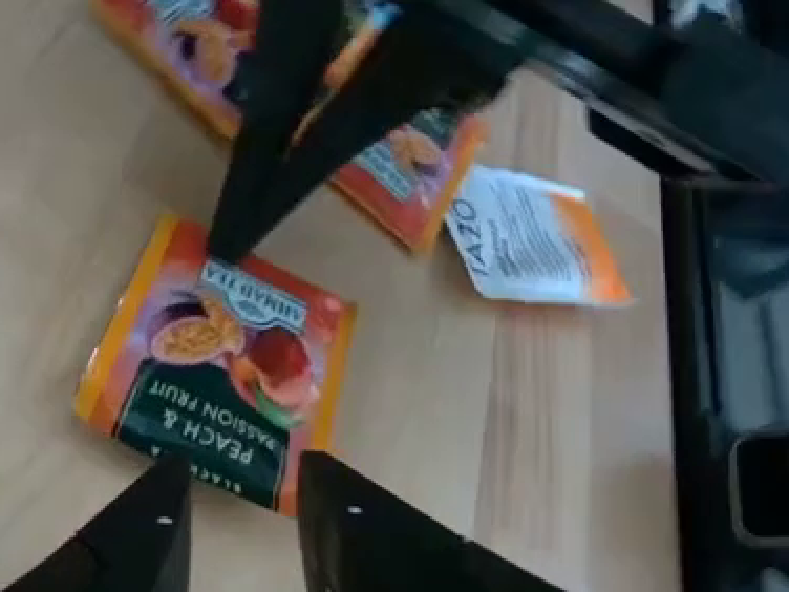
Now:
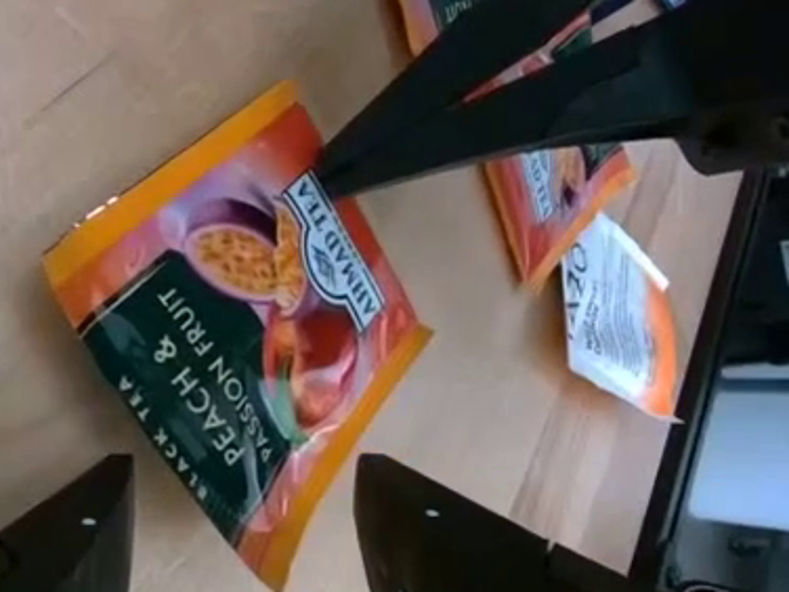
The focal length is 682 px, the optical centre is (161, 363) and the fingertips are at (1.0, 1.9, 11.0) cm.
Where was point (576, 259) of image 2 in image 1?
[461, 212]
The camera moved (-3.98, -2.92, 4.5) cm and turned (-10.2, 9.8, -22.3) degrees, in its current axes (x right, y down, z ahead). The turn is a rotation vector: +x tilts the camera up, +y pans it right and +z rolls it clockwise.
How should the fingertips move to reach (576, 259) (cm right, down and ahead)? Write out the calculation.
Match in image 1: (461, 212)
Lens distortion: small
Corrected for the turn = (461, 212) rotated by (10.2, -9.8, 22.3) degrees = (398, 199)
Parallax in x = 398 - 576 = -178 px
Pixels from centre = 398 - 161 = 237 px
Depth = (focal length × move right - pixels from centre × move ahead) / parallax = (682 × (-3.98) - 237 × 4.5) / (-178) = (-2714.36 - 1066.5) / (-178) = -3780.86 / (-178) = 21.2 cm
Right of the camera = (x - centre x) × depth / focal length = (576 - 161) × 21.2 / 682 = 12.9 cm
Down from the camera = (y - centre y) × depth / focal length = (259 - 363) × 21.2 / 682 = -3.2 cm
Offset = (right, down, depth) - fingertips = (12.9, -3.2, 21.2) - (1.0, 1.9, 11.0) = (11.9, -5.1, 10.2) cm
Would closing now pinch that exact spot? no
